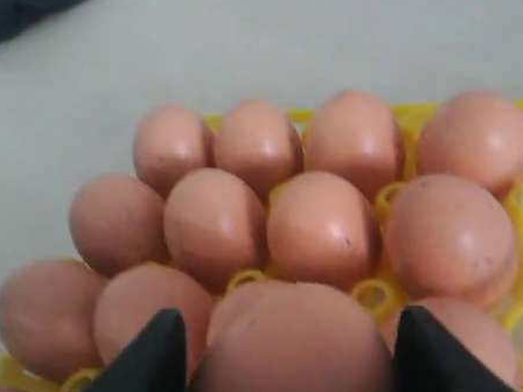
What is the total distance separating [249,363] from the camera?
10.5 centimetres

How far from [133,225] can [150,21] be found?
1.239 ft

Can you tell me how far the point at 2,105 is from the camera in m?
0.539

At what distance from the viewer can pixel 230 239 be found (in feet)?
0.733

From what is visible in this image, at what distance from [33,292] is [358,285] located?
0.395 feet

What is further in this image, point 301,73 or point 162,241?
point 301,73

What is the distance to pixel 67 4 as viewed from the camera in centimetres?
66.8

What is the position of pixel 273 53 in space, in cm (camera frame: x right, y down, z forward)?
(1.0, -10.9, 44.2)

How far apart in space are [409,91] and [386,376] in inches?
10.85

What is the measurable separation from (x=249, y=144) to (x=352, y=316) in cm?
15.4

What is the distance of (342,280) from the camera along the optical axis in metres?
0.203

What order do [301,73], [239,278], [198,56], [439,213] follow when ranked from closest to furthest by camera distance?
[439,213] → [239,278] → [301,73] → [198,56]

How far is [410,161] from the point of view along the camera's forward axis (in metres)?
0.244

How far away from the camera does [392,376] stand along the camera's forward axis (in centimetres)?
10.5

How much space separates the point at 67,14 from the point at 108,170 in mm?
342

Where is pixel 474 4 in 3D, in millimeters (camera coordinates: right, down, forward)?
(149, -135, 398)

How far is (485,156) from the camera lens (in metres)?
0.206

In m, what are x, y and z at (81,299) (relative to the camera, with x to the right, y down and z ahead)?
(-0.068, 0.039, 0.222)

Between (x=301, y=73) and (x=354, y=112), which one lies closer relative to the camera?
(x=354, y=112)

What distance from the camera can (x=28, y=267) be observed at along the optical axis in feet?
0.768

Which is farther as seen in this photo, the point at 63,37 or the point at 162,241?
the point at 63,37

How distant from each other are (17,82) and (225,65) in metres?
0.232

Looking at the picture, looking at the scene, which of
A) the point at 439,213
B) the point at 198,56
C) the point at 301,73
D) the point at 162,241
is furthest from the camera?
the point at 198,56
